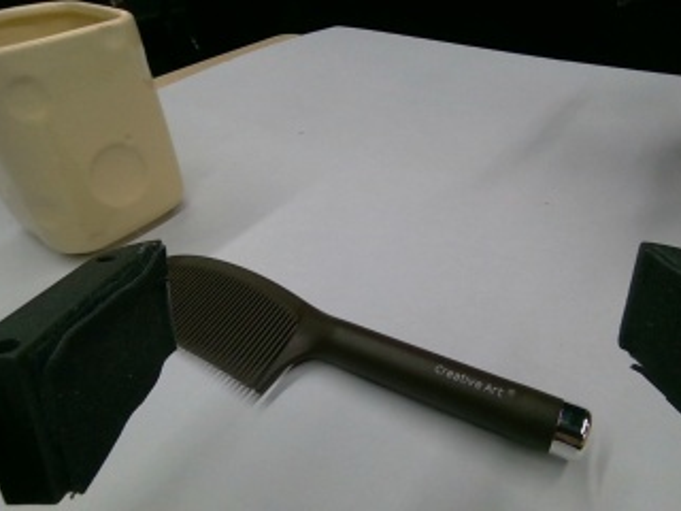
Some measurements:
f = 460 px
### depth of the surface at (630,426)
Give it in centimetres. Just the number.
17

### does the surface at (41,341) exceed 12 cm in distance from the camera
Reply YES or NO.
NO

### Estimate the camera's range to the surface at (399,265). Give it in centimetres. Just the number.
24

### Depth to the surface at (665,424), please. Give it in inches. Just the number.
7

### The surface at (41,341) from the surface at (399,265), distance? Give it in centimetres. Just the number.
20

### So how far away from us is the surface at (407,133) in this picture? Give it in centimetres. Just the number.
37

